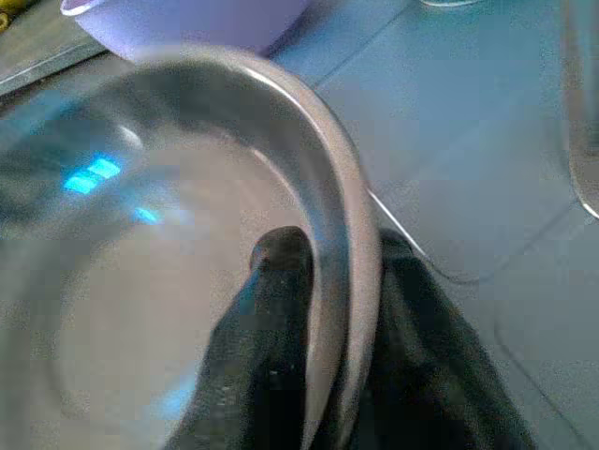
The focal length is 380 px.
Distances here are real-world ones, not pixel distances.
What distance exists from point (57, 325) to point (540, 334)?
0.490ft

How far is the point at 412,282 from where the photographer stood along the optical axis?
66 millimetres

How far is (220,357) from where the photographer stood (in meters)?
0.060

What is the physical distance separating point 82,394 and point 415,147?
129 mm

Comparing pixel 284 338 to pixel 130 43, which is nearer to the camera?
pixel 284 338

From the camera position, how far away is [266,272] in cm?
7.2

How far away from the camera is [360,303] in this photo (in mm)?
69

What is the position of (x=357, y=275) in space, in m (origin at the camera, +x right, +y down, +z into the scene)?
(0.011, 0.010, 0.071)

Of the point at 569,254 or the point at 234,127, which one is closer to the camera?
the point at 569,254

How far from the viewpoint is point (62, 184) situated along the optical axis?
0.148 meters

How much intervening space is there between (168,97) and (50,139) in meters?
0.050

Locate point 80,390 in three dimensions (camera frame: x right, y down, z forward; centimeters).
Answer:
(-6.9, 5.4, 11.9)

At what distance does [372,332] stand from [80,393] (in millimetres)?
103

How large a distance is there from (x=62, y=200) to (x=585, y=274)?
17.1cm

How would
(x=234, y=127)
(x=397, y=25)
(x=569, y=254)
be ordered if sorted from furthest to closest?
1. (x=397, y=25)
2. (x=234, y=127)
3. (x=569, y=254)

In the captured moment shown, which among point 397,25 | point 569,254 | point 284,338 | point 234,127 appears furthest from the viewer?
point 397,25

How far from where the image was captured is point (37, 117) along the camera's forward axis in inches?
5.47

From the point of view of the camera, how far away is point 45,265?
0.147m

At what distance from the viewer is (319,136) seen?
0.293 ft

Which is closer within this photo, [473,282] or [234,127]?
[473,282]

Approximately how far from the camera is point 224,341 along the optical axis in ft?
0.205

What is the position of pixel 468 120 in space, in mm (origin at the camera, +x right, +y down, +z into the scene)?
(52, -31, 116)

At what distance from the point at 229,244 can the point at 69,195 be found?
0.074m
